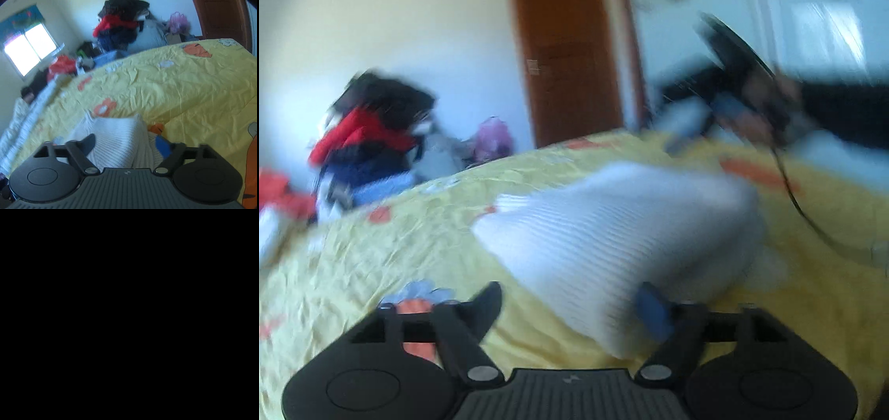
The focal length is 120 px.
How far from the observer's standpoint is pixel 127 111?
32.9 centimetres

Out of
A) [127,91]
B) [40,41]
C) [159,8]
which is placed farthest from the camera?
[40,41]

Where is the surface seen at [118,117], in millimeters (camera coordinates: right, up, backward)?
(-20, -27, -329)

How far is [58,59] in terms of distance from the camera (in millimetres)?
937

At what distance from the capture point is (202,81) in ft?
0.86

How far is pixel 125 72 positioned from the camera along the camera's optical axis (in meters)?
0.48

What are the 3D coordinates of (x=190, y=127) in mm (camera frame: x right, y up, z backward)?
(123, -39, -205)

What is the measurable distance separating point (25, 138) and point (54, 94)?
36.5 centimetres

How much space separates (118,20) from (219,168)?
5.831 ft

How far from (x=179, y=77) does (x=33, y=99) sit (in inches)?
47.89

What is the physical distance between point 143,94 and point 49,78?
3.596 ft

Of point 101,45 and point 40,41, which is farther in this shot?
point 40,41

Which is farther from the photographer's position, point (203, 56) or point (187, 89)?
point (203, 56)

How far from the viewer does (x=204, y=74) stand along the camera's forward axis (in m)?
0.27

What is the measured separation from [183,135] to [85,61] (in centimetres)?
89.8

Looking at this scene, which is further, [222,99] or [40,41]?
[40,41]

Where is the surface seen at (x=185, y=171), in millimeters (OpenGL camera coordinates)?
(32, -35, -53)

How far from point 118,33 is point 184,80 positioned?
56.23 inches

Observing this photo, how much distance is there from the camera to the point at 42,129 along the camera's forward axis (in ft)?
1.70

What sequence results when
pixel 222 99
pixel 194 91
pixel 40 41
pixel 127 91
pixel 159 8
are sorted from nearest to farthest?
pixel 222 99
pixel 194 91
pixel 127 91
pixel 159 8
pixel 40 41

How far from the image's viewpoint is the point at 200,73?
0.28 m

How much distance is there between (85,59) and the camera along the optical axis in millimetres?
875

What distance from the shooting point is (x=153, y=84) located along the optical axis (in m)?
0.35
